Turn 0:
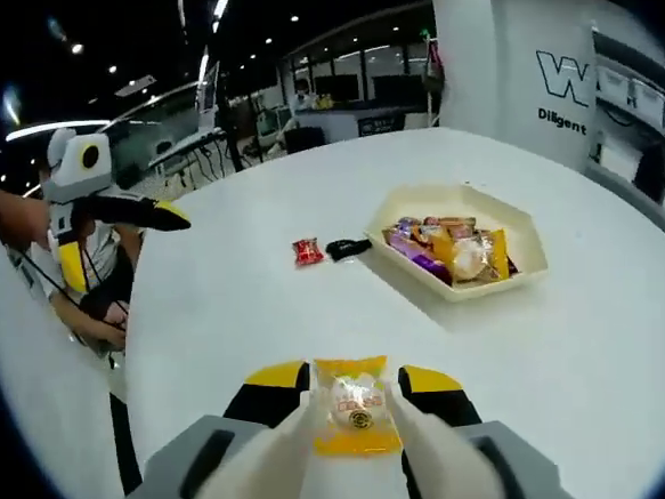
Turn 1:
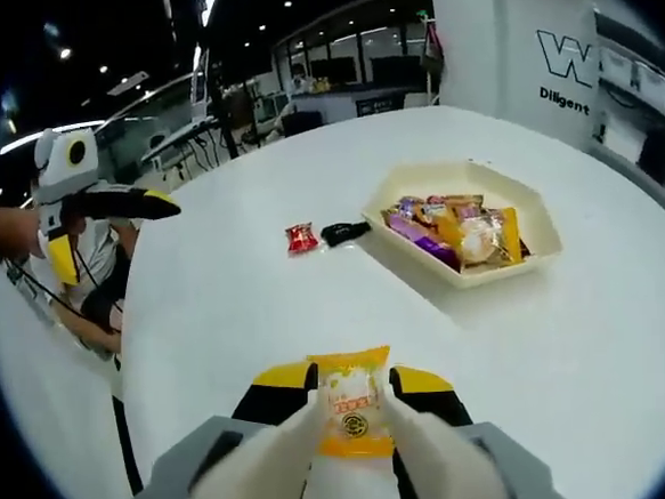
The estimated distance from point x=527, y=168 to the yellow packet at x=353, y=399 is 48.9cm.
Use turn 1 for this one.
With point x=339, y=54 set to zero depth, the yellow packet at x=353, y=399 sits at -328.4cm.
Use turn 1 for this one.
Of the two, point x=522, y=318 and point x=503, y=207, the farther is point x=503, y=207.
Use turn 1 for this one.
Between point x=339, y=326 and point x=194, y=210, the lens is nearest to point x=339, y=326.
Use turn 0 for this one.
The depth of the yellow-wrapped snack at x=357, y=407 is 11.8cm.
